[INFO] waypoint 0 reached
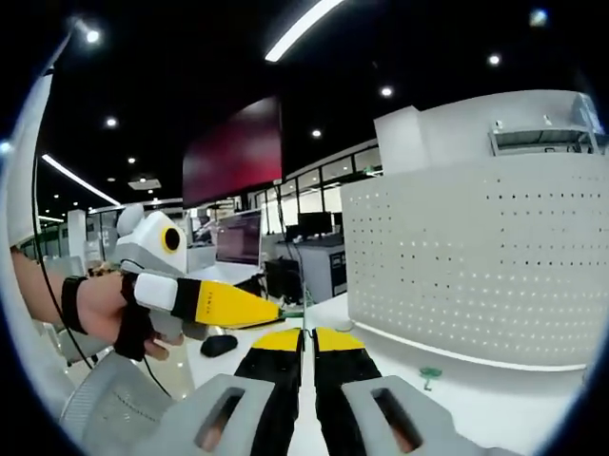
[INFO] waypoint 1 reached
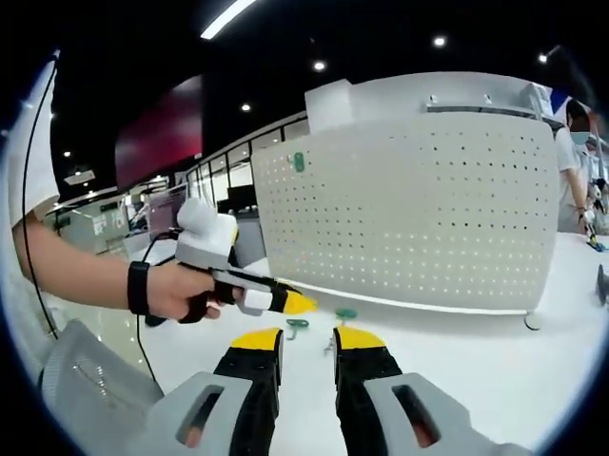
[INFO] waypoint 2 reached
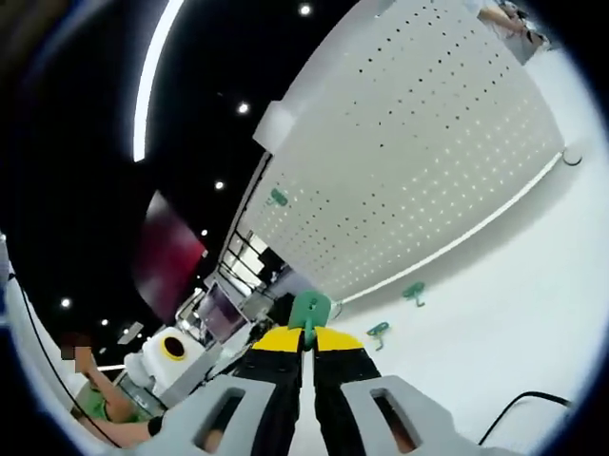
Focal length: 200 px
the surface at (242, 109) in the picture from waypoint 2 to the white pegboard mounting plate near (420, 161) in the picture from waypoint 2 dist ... 2.81 meters.
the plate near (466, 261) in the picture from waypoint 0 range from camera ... 0.26 meters.
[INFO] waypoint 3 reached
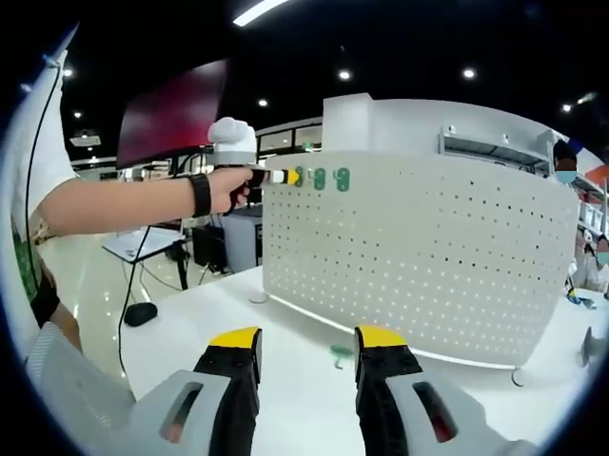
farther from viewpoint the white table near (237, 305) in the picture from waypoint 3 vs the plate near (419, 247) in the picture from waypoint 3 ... The white table.
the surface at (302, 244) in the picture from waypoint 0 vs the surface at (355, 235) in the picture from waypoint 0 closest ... The surface at (355, 235) in the picture from waypoint 0.
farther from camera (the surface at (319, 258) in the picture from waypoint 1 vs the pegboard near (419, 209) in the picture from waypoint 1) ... The surface at (319, 258) in the picture from waypoint 1.
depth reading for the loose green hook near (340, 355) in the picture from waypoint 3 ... 0.33 meters.
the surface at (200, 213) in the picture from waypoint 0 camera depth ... 5.40 meters.
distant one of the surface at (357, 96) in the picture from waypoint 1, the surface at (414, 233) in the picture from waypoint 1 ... The surface at (357, 96) in the picture from waypoint 1.
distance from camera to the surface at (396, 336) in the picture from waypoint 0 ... 0.40 meters.
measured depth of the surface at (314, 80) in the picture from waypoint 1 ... 2.56 meters.
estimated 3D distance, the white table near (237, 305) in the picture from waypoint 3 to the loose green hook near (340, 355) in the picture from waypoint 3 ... 0.29 meters.
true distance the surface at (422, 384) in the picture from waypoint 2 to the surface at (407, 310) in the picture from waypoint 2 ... 0.15 meters.
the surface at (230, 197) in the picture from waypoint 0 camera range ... 0.73 meters.
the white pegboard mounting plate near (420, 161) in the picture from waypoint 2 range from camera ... 0.27 meters.
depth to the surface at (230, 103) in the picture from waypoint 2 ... 2.29 meters.
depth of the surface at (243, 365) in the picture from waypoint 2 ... 0.06 meters.
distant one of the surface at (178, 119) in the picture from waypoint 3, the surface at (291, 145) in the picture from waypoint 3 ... The surface at (291, 145) in the picture from waypoint 3.
